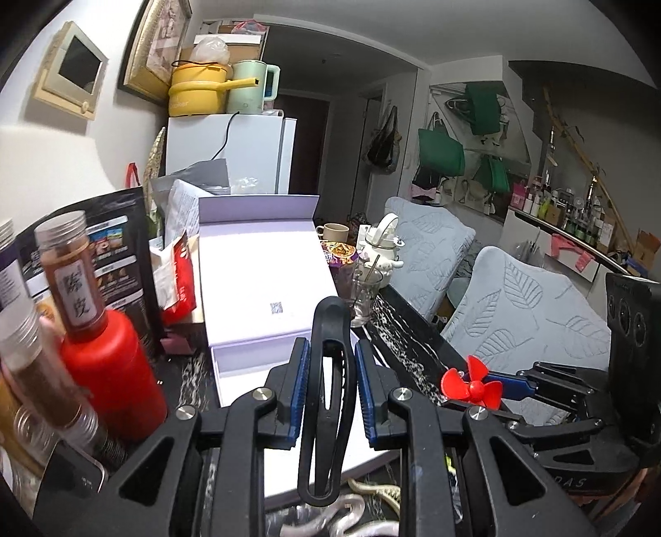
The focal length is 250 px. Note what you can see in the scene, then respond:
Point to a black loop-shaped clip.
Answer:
(329,397)

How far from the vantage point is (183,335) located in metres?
0.346

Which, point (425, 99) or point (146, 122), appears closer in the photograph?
point (146, 122)

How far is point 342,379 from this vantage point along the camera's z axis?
0.113 metres

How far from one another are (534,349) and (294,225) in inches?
22.63

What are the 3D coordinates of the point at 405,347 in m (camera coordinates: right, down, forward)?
(0.148, 0.132, 0.467)

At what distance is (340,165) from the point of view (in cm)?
326.8

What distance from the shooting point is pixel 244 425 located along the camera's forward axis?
0.207 ft

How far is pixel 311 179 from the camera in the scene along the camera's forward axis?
12.134 ft

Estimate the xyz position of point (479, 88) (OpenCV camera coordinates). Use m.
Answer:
(1.300, -1.661, 1.431)

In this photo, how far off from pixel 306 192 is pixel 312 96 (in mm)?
1550

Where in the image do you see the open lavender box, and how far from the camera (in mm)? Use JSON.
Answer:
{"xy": [265, 289], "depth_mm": 391}

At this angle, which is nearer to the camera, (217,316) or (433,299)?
(217,316)

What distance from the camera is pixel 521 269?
0.477m

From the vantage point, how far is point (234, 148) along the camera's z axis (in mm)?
807

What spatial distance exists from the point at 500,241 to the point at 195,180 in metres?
1.808

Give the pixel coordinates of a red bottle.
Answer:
[110,372]

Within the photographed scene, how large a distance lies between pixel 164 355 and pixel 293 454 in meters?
0.268

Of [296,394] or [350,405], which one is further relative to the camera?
[350,405]

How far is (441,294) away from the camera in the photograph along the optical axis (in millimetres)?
756
